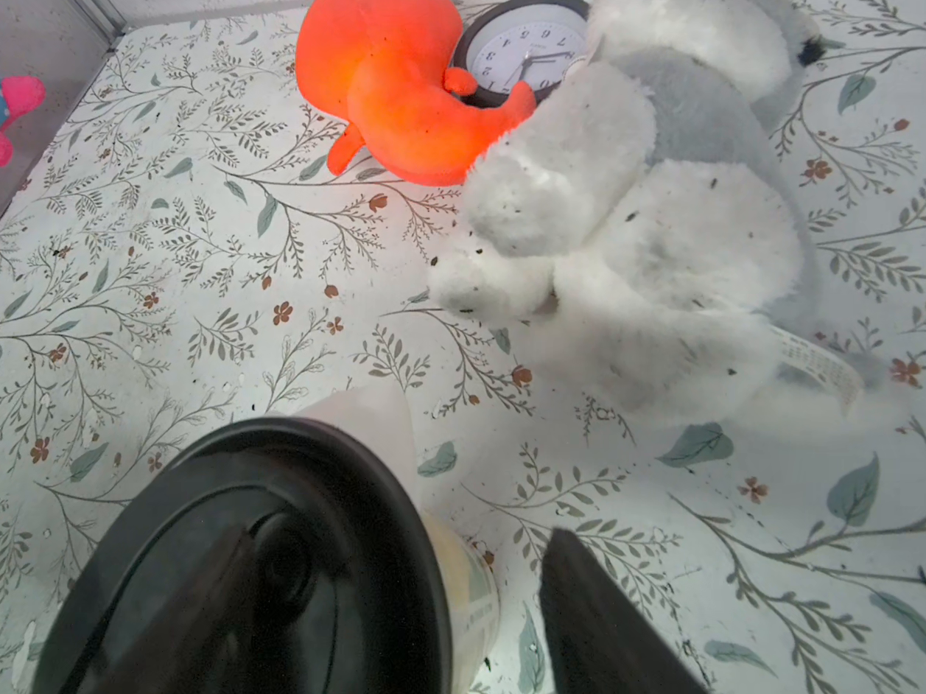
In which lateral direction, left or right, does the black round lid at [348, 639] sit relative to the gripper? left
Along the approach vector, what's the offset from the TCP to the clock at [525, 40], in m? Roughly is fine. about 0.35m
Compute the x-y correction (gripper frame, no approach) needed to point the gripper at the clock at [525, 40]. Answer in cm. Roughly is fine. 9cm right, 7cm up
